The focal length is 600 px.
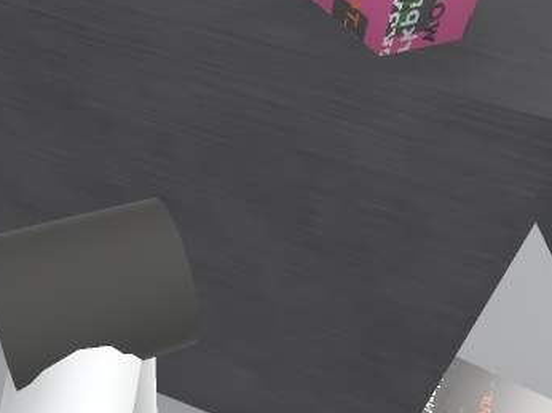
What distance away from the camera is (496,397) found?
0.69 meters

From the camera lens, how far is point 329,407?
1.836 feet

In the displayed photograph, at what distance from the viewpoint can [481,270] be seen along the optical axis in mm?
392

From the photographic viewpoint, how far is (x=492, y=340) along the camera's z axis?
767mm

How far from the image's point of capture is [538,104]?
1.059ft

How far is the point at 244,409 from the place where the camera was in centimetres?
61.7

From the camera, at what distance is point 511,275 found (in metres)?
0.85

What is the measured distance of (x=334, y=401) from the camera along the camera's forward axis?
550mm
